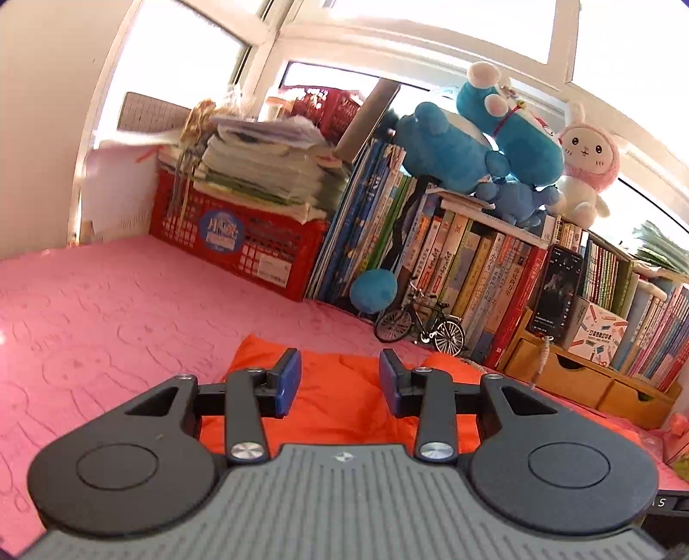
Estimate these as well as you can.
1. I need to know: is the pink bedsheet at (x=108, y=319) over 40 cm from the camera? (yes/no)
no
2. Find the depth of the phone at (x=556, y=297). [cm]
48.1 cm
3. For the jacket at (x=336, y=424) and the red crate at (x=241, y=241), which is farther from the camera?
the red crate
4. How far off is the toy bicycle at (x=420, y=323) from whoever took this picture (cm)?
50.9 cm
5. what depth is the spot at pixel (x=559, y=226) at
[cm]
49.0 cm
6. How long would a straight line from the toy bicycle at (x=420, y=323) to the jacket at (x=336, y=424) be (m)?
0.328 m
